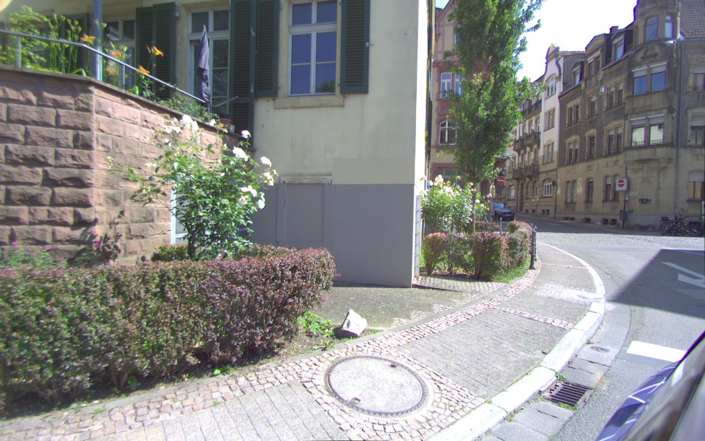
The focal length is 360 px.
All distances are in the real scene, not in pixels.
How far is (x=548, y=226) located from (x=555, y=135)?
1530 cm

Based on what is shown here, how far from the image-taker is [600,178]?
2943 cm

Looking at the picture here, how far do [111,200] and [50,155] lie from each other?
24.8 inches

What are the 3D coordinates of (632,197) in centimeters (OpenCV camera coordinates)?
(1981, -128, 2534)

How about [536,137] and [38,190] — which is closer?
[38,190]

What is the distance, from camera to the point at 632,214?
25635 millimetres

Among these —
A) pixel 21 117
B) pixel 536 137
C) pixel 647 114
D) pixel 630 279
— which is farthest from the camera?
pixel 536 137

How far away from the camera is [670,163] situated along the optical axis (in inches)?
930

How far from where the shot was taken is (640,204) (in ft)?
82.2

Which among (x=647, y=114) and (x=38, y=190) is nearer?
(x=38, y=190)

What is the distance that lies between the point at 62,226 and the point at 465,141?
36.9 ft

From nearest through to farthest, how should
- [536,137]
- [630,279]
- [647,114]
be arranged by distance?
1. [630,279]
2. [647,114]
3. [536,137]

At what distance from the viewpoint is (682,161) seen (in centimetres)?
2380

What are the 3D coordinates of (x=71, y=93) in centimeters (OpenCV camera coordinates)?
(-269, -114, 355)

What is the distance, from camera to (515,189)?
47.4 meters

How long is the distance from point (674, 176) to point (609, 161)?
4782 mm

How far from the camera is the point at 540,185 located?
39.9m

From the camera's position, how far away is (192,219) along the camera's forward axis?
328cm

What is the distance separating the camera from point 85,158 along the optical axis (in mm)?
3617

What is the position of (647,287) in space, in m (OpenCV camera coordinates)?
(6.07, 1.38, 7.37)

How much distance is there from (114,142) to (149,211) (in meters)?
0.82

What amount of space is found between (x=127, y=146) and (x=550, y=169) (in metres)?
41.0
